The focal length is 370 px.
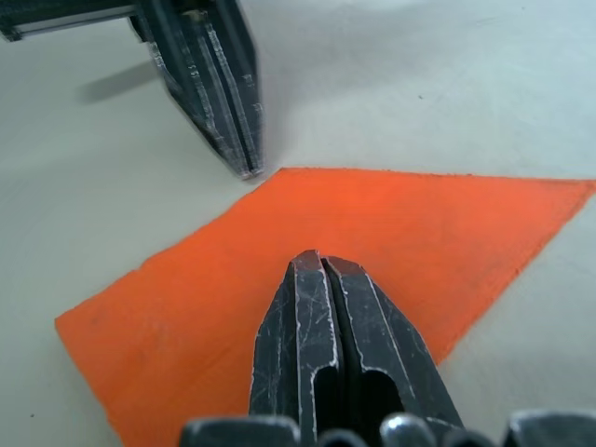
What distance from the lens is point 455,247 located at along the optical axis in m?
0.103

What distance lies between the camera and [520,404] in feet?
0.277

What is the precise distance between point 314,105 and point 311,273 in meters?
0.091

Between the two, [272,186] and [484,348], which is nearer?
[484,348]

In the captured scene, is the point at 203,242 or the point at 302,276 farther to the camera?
the point at 203,242

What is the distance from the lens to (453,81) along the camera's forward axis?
15.1cm

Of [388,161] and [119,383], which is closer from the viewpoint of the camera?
[119,383]

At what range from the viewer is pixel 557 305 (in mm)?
95

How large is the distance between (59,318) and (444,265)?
0.111 meters

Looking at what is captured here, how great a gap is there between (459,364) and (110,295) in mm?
99

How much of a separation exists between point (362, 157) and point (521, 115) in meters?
0.065

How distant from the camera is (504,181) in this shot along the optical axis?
115 millimetres

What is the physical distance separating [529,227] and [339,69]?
0.101 meters

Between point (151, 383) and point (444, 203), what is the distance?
97 mm

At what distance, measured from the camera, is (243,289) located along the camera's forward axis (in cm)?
10.2

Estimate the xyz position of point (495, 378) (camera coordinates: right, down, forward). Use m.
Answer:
(0.048, 0.038, 0.087)

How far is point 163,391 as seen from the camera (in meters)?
0.089

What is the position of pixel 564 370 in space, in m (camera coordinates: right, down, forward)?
(0.065, 0.036, 0.087)

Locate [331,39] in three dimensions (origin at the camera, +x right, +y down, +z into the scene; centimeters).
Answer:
(1.6, -8.5, 17.0)

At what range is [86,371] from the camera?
0.316ft

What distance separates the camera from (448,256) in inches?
3.97
